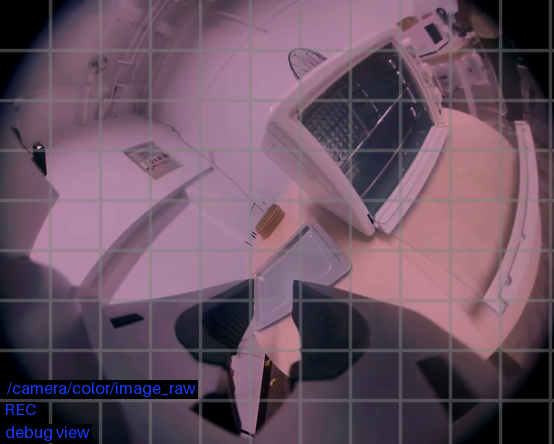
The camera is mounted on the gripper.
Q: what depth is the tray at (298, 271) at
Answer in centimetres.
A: 33.6 centimetres
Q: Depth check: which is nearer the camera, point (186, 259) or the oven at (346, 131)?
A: the oven at (346, 131)
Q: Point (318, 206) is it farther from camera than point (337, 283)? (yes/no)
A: yes
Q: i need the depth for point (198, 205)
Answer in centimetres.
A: 128.9 centimetres
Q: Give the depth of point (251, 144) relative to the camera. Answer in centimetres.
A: 152.6 centimetres
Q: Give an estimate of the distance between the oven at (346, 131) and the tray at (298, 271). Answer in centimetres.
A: 46.8 centimetres
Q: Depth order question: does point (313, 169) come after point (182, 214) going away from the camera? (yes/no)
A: no
